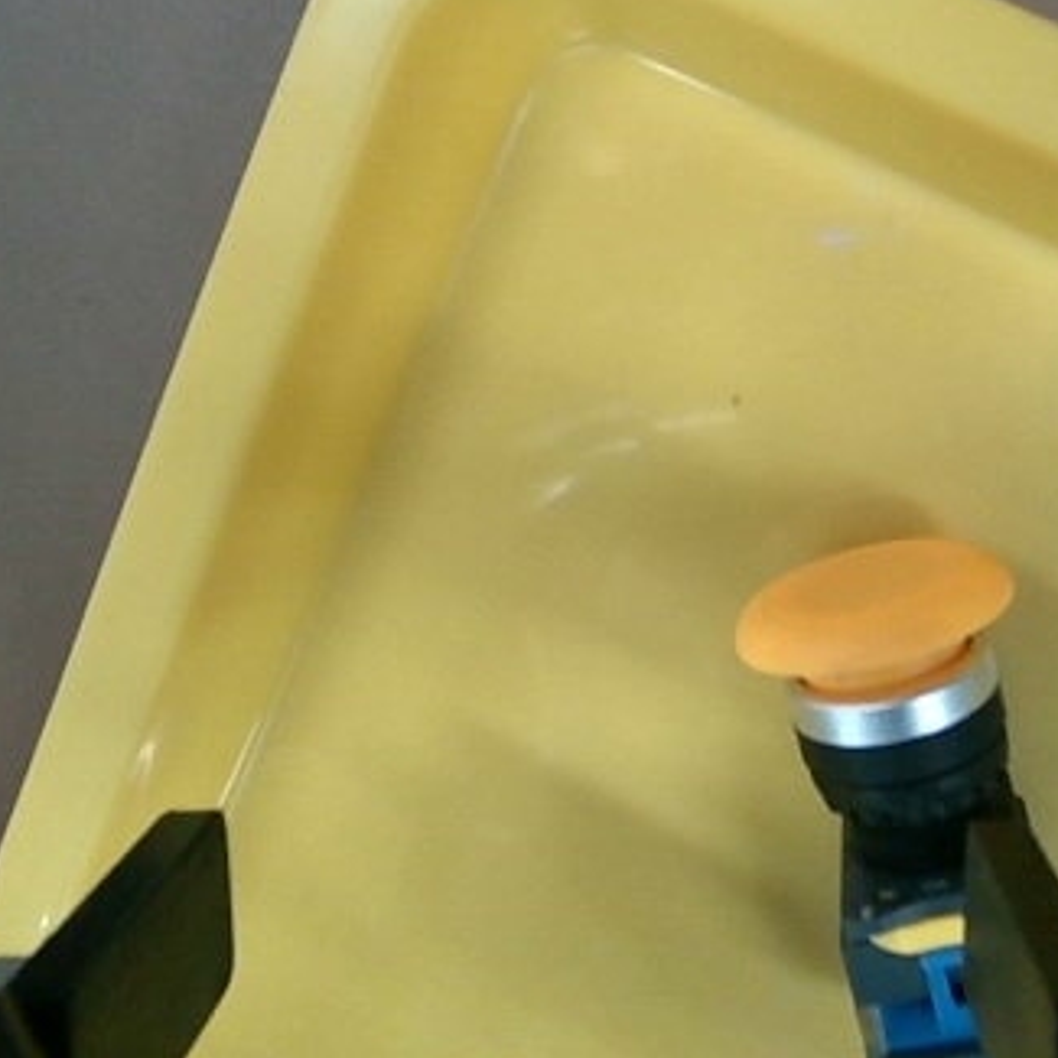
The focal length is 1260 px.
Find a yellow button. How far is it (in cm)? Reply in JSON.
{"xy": [867, 620], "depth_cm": 17.4}
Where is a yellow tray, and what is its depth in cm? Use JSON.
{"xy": [678, 252], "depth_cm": 19.0}
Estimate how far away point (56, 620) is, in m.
0.210
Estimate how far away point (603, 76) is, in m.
0.187
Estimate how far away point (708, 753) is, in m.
0.199
